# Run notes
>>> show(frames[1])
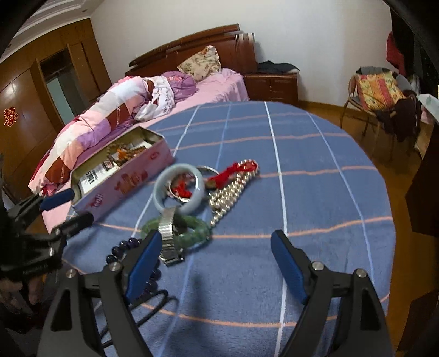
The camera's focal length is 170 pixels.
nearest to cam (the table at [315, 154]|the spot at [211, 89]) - the table at [315, 154]
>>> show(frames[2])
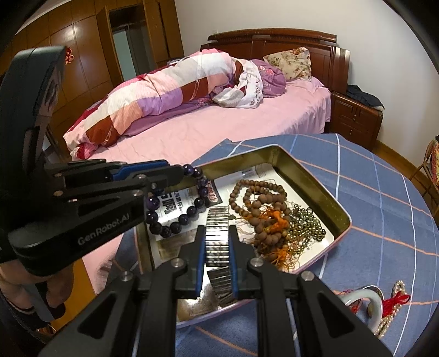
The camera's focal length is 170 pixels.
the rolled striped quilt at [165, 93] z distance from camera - 712 millimeters
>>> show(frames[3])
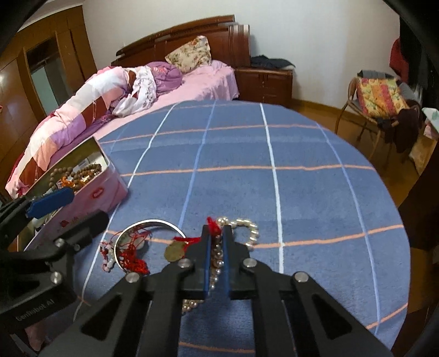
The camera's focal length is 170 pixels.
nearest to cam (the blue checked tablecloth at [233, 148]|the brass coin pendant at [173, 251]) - the brass coin pendant
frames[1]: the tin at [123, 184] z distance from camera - 242 millimeters
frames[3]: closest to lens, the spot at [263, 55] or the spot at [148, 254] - the spot at [148, 254]
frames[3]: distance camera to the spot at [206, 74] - 1175 millimeters
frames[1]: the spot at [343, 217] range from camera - 139 millimeters
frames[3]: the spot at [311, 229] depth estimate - 128 millimeters
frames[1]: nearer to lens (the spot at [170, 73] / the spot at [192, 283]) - the spot at [192, 283]
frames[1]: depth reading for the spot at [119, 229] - 207 millimeters
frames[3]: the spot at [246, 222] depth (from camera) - 145 millimeters
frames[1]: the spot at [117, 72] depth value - 2159 millimeters
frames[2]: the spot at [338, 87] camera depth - 1017 millimeters
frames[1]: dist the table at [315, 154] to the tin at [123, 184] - 303 millimeters
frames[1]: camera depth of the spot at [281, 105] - 351 millimeters
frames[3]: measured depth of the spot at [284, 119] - 244 millimeters
